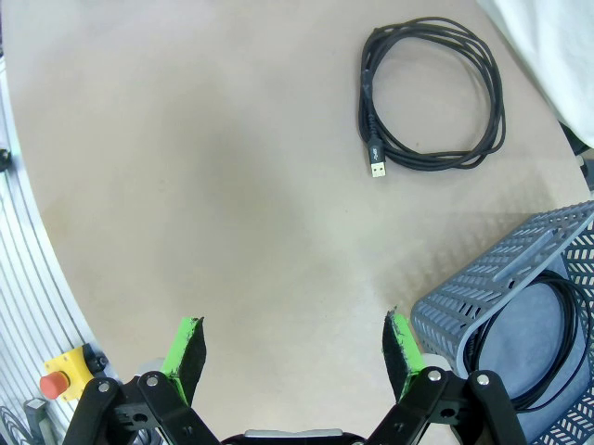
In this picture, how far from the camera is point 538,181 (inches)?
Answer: 12.3in.
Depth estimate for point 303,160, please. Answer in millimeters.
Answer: That's 311mm.
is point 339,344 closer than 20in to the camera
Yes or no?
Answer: yes
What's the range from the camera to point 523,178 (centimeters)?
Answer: Its depth is about 31.1cm.
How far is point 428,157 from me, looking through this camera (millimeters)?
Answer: 298mm.
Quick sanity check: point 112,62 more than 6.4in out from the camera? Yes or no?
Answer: yes
